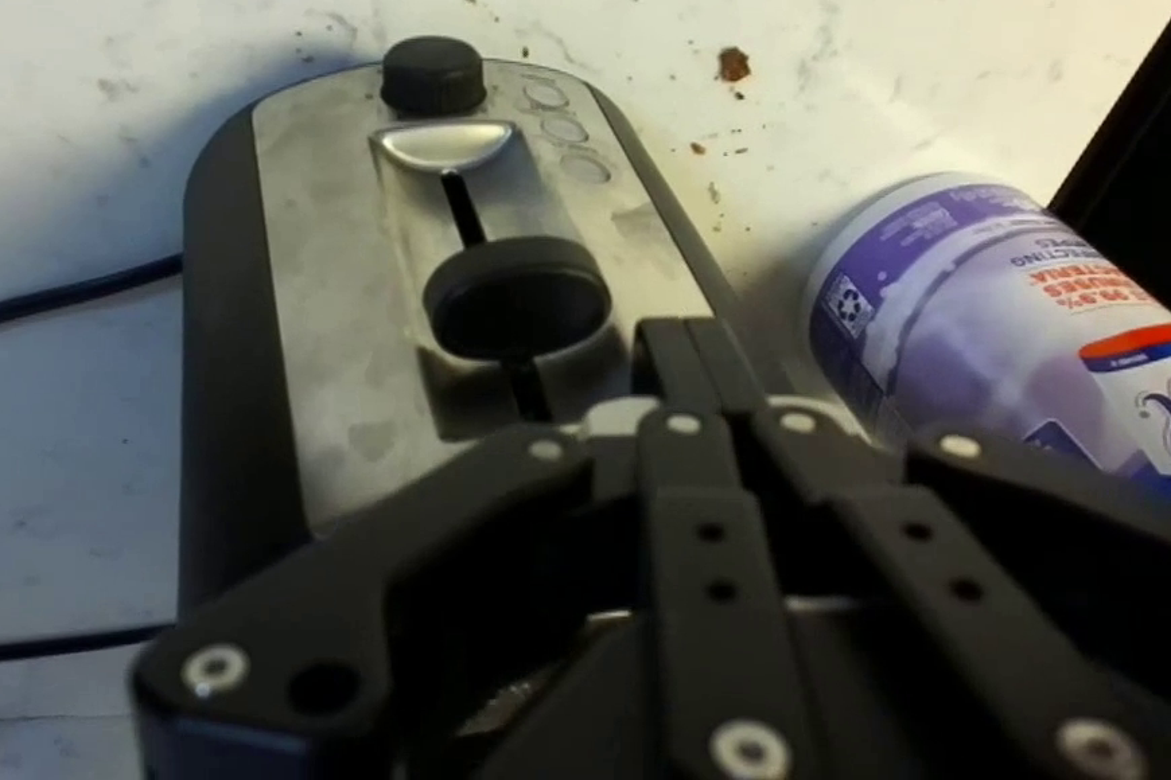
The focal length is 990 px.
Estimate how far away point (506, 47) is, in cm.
31.5
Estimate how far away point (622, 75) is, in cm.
33.0
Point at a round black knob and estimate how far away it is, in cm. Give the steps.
Pixel: (431, 69)
Endpoints: (382, 76), (482, 76)
Size in the image = 482 - 382 = 100 px
Physical size: about 2.7 cm
Distance from the camera = focal length * physical size / size in the image = 990 * 2.7 / 100 = 26.7 cm
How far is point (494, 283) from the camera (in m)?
0.18
